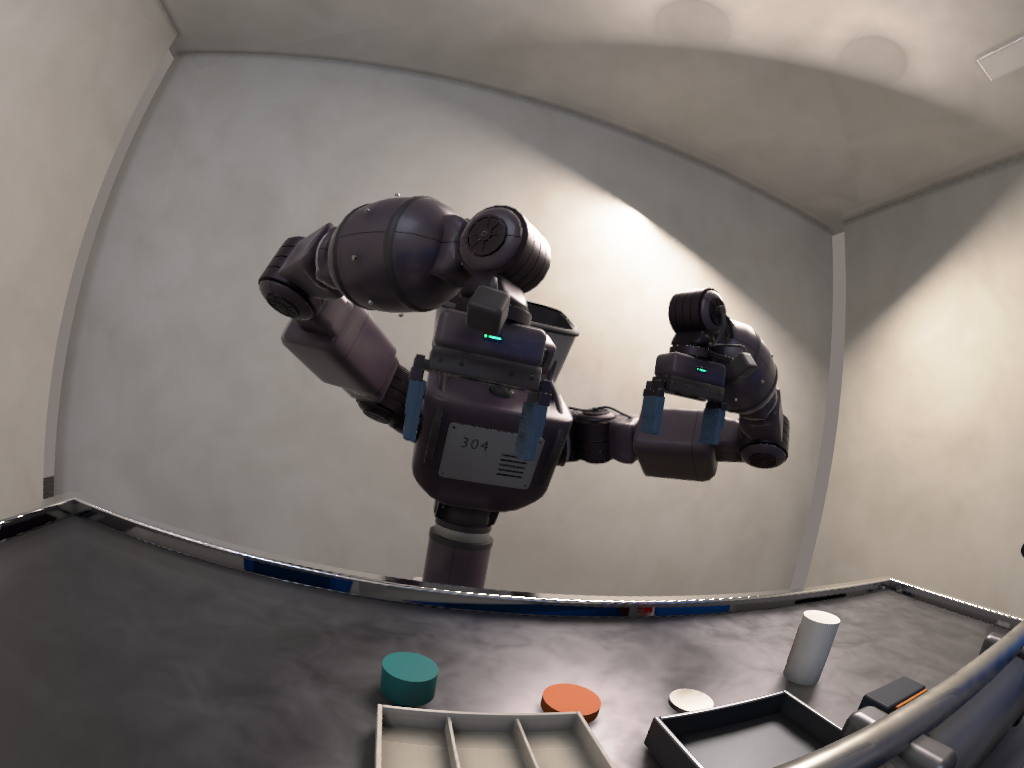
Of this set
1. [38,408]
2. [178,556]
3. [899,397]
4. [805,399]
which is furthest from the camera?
[805,399]

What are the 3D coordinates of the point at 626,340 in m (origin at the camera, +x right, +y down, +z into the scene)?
(0.562, -0.214, 2.229)

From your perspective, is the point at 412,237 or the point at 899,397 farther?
the point at 899,397

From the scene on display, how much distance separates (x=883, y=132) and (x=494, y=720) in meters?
2.680

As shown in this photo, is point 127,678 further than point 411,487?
No

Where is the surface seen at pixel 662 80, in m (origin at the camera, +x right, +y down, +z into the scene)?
(0.708, -1.427, 1.784)

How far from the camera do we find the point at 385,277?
1.390 ft

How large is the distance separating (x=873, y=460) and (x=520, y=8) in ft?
9.427

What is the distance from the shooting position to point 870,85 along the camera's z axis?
51.05 inches

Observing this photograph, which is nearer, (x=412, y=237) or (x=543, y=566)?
(x=412, y=237)

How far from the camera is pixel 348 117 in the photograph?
1945mm

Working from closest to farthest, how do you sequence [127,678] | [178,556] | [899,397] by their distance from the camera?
[127,678] < [178,556] < [899,397]

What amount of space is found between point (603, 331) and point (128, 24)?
9.314 ft

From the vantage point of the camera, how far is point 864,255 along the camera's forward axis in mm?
2266

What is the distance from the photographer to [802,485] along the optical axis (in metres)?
2.498

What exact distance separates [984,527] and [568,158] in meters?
2.768

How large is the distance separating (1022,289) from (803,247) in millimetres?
1519

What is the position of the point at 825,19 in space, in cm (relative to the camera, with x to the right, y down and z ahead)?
(119.2, -138.5, 108.6)

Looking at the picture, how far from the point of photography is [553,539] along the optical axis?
212.2 centimetres

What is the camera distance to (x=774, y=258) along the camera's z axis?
2484mm

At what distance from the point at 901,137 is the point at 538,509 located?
2.629 m

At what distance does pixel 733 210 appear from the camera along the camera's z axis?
2.423 m

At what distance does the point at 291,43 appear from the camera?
1767mm
